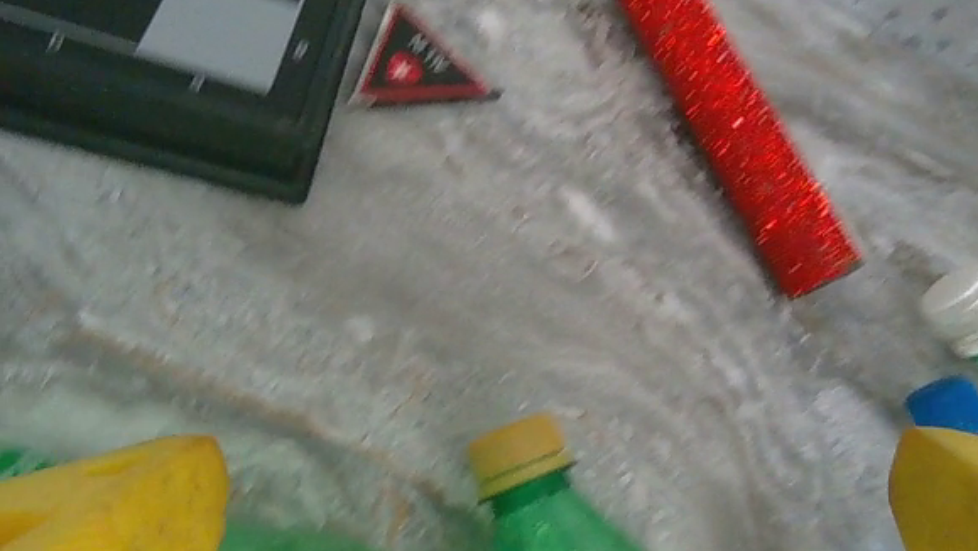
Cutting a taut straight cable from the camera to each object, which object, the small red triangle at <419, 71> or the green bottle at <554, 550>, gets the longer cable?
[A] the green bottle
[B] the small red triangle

B

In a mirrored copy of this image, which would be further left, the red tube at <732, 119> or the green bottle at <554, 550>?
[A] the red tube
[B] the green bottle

A

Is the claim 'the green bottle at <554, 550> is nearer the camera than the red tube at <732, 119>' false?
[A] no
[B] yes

A

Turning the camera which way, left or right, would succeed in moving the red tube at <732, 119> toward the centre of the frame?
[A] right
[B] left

A

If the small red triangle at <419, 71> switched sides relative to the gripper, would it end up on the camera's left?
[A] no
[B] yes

A

